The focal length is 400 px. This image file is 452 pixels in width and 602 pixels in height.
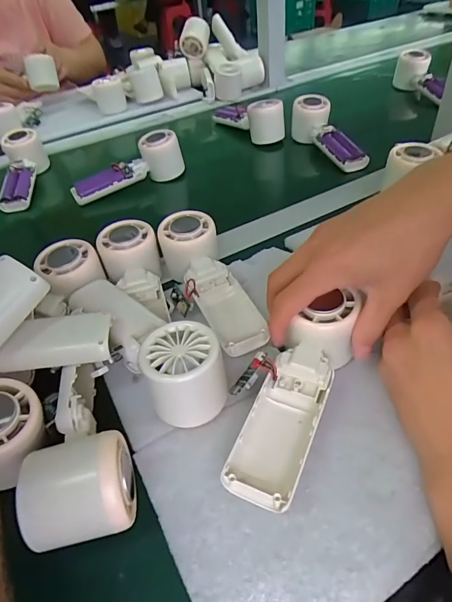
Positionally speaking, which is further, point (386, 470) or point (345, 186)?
point (345, 186)

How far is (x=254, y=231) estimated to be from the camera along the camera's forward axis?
0.474 m

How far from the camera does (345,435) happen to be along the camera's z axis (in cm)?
26.8

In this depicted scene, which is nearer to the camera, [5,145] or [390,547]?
[390,547]

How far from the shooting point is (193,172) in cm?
60.8

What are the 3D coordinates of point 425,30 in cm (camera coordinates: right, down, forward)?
(59.6, -80.6, 119.3)

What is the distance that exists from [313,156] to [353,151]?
0.308 ft

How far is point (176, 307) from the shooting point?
36.0 cm

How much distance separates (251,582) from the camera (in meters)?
0.217

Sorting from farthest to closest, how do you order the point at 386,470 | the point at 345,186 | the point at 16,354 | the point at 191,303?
the point at 345,186
the point at 191,303
the point at 16,354
the point at 386,470

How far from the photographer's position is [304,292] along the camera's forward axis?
26.6 centimetres

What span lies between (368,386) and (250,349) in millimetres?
94

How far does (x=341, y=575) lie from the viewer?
0.215 meters

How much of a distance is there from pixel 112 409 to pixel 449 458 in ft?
0.738

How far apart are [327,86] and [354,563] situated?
879 millimetres

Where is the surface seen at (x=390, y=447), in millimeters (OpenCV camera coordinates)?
(108, 96, 262)

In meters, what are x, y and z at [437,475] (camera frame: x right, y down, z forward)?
(0.118, 0.097, 0.223)

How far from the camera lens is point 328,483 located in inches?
9.75

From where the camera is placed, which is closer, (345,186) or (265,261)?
(265,261)

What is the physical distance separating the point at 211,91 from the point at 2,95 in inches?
17.07

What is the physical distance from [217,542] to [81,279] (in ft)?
0.784

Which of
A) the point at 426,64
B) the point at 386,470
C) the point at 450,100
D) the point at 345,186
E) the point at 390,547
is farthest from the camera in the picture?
the point at 426,64

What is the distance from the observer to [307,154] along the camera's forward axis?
648 millimetres
